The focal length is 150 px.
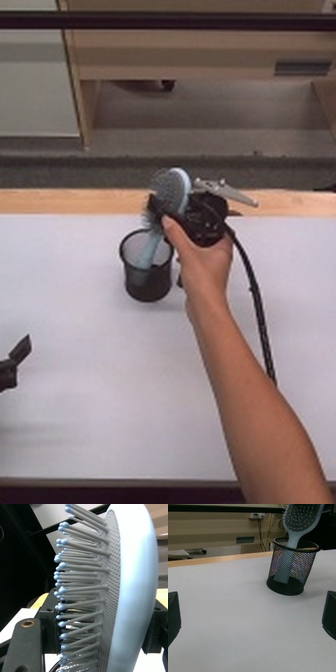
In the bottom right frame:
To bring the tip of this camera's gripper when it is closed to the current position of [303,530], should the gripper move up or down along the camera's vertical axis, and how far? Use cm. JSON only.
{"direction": "up", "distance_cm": 12.3}

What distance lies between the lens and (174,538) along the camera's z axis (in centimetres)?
124.9

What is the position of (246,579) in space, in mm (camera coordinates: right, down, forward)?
(-14, -21, 366)

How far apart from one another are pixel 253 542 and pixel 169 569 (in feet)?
4.58

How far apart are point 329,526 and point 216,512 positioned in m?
0.86

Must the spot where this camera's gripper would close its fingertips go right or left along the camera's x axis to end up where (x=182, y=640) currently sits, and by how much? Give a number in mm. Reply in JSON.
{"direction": "left", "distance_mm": 90}

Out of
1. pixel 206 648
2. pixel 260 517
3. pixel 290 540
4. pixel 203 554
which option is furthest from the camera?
pixel 203 554

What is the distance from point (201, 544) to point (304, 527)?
1.27 meters

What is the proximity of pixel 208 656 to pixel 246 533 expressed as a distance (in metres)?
1.53

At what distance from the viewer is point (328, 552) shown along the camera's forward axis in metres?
0.62

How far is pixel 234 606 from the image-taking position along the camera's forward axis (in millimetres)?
272

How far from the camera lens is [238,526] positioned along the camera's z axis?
148.2cm

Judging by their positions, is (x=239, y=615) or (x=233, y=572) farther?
(x=233, y=572)

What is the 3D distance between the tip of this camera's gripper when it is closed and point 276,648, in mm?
124

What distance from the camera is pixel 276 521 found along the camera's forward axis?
163.3 cm

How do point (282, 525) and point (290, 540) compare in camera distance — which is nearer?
point (290, 540)

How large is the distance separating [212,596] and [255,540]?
147.6 centimetres

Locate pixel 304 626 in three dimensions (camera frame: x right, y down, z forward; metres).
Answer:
(0.083, 0.061, 0.254)

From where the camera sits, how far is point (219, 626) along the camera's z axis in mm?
228

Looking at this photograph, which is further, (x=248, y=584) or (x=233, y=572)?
(x=233, y=572)

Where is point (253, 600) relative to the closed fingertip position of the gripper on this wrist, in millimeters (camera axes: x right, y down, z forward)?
(5, 17, 180)

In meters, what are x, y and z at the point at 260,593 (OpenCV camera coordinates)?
(0.017, 0.012, 0.318)

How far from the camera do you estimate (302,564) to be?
294mm

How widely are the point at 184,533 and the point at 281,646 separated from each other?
4.433 ft

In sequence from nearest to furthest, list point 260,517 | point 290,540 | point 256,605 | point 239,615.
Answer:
point 239,615 → point 256,605 → point 290,540 → point 260,517

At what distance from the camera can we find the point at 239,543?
1596 mm

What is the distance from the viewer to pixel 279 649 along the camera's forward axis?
207mm
